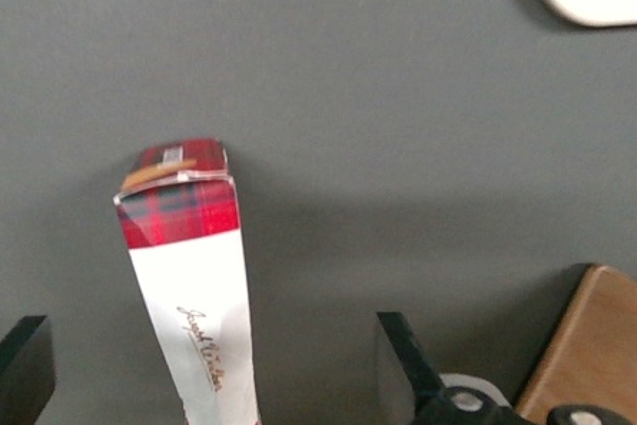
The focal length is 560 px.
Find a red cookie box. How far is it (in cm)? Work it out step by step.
Location: (196, 306)
Edges: (150, 320), (248, 305)
Size in the image = √((248 - 150)² + (320 - 305)²) = 99 px
Actual size ≈ 3.3 cm
Depth = focal length × actual size / size in the image = 560 × 3.3 / 99 = 18.7 cm
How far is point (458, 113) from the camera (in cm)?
29.1
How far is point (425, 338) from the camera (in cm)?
30.6
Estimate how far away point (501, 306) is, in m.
0.31
